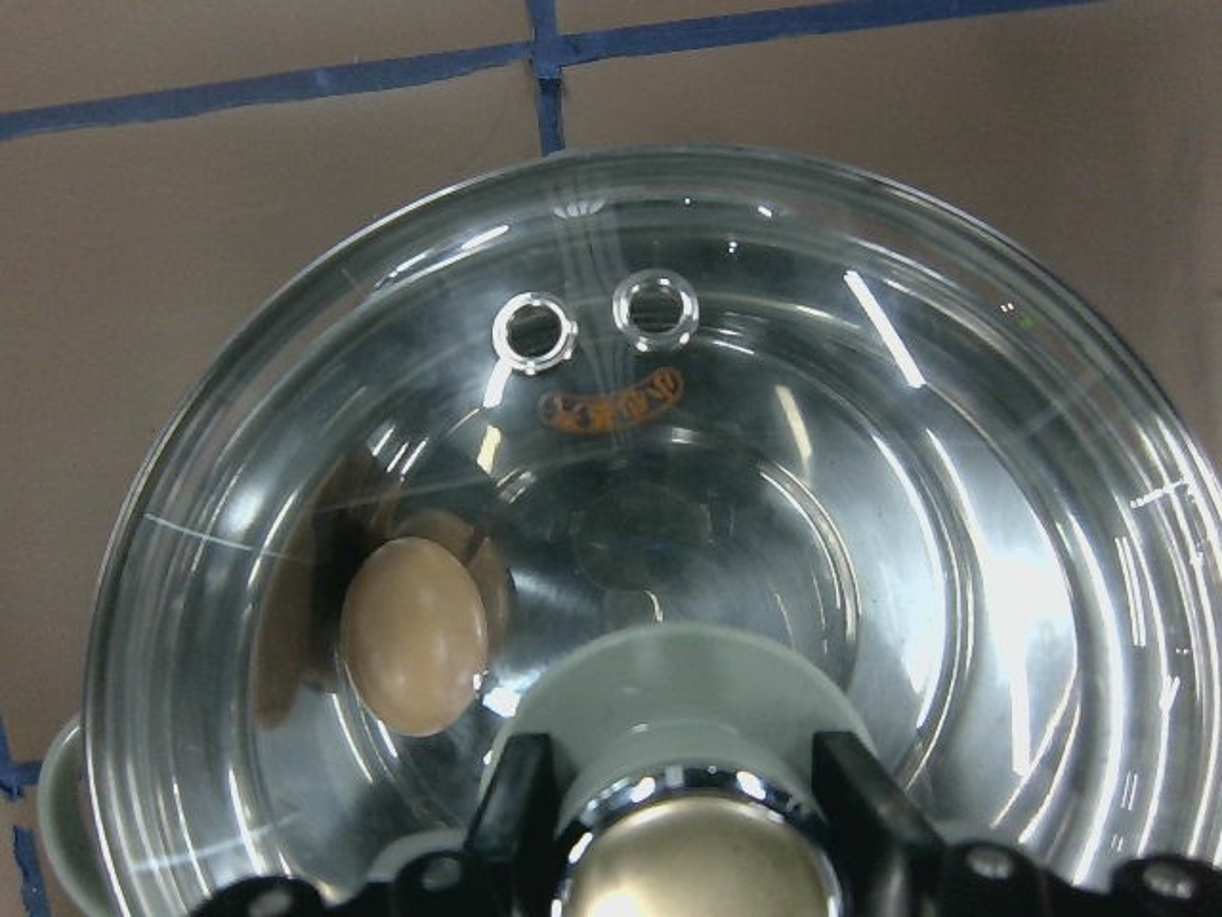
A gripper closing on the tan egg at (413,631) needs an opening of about 41 millimeters.
